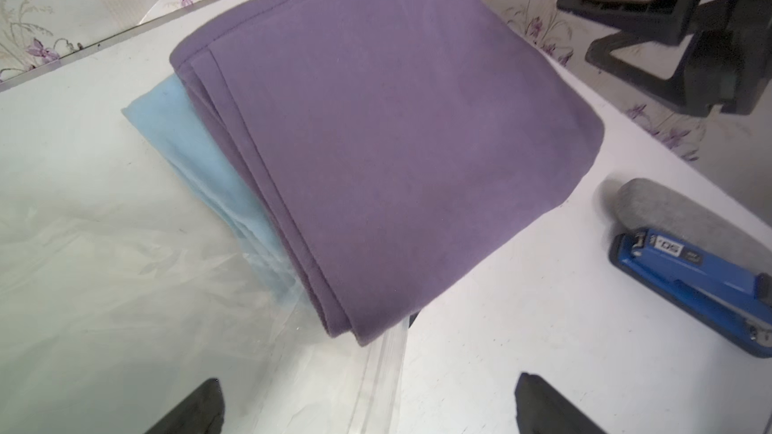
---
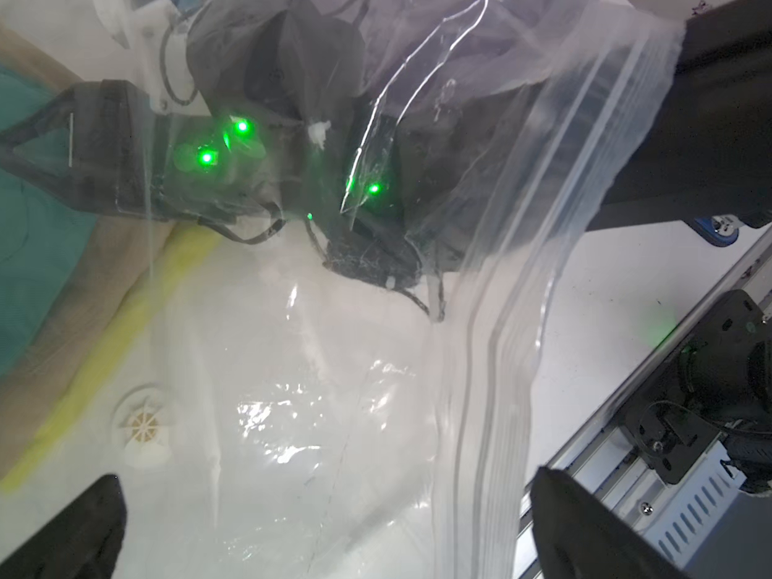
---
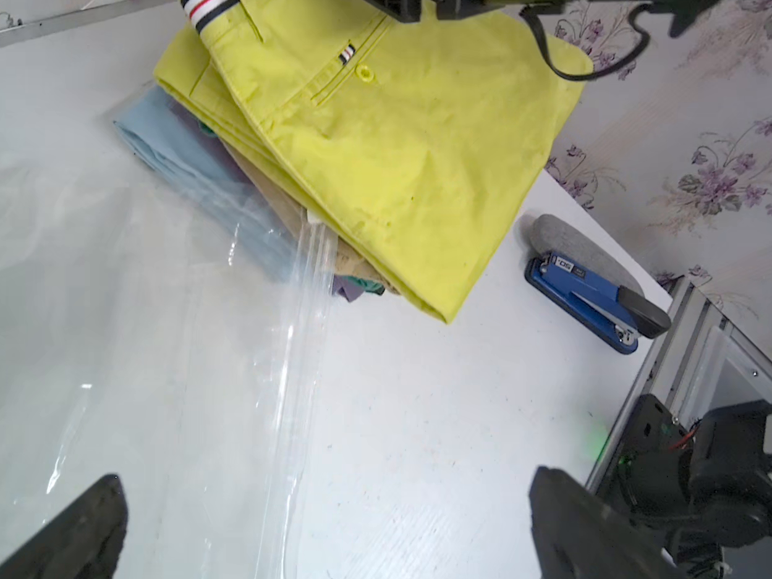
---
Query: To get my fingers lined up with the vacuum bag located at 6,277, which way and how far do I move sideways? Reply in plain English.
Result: From here, 0.266 m to the left.
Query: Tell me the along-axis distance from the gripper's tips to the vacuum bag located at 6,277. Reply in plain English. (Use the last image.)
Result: 0.232 m along the approach axis.
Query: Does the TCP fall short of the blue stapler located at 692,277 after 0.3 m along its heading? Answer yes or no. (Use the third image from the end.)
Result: no
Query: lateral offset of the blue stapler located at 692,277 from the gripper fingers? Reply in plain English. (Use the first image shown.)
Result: Just about 0.282 m to the right.
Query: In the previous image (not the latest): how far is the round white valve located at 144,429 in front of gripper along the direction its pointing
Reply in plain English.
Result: Something like 0.171 m.
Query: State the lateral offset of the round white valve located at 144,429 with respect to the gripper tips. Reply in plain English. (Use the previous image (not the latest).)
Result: It's 0.149 m to the left.
